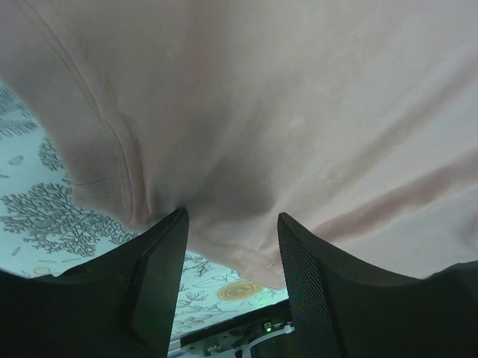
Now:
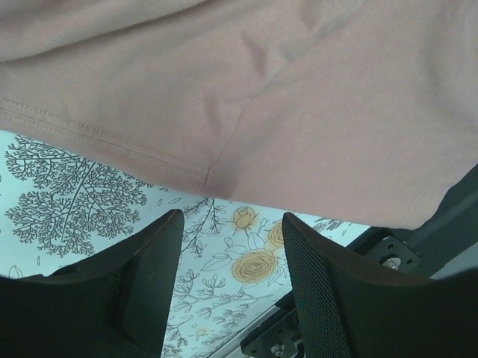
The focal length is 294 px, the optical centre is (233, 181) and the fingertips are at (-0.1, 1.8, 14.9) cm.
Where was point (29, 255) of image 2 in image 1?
[7, 244]
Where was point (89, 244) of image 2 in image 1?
[92, 247]
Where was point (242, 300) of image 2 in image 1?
[209, 312]
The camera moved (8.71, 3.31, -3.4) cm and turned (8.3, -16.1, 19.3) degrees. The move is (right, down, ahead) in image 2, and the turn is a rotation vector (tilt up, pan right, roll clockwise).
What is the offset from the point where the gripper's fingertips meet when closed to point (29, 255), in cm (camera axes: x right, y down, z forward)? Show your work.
Same point in image 1: (7, 244)
Lens distortion: small
With the camera's turn undone = (7, 244) rotated by (-8.3, 16.1, -19.3) degrees = (143, 330)
Parallax in x = 143 - 29 = 114 px
Pixels from centre = 143 - 233 = -90 px
Depth = (focal length * move right - pixels from centre * move ahead) / parallax = (294 * 8.71 - (-90) * (-3.4)) / 114 = (2560.74 - 306) / 114 = 2254.74 / 114 = 19.8 cm
Right of the camera ≈ -14.0 cm
Down from the camera ≈ 5.0 cm
From the fingertips = (right, down, depth) - fingertips = (-14.0, 5.0, 19.8) - (-0.1, 1.8, 14.9) = (-13.9, 3.2, 4.9) cm
Between the fingers? no
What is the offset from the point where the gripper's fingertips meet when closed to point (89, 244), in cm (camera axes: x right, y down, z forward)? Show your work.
Same point in image 1: (92, 247)
Lens distortion: small
With the camera's turn undone = (92, 247) rotated by (-8.3, 16.1, -19.3) degrees = (213, 315)
Parallax in x = 213 - 89 = 124 px
Pixels from centre = 213 - 233 = -20 px
Depth = (focal length * move right - pixels from centre * move ahead) / parallax = (294 * 8.71 - (-20) * (-3.4)) / 124 = (2560.74 - 68) / 124 = 2492.74 / 124 = 20.1 cm
Right of the camera = (x - centre x) * depth / focal length = (89 - 233) * 20.1 / 294 = -9.8 cm
Down from the camera = (y - centre y) * depth / focal length = (244 - 181) * 20.1 / 294 = 4.3 cm
From the fingertips = (right, down, depth) - fingertips = (-9.8, 4.3, 20.1) - (-0.1, 1.8, 14.9) = (-9.7, 2.5, 5.2) cm
Between the fingers? no
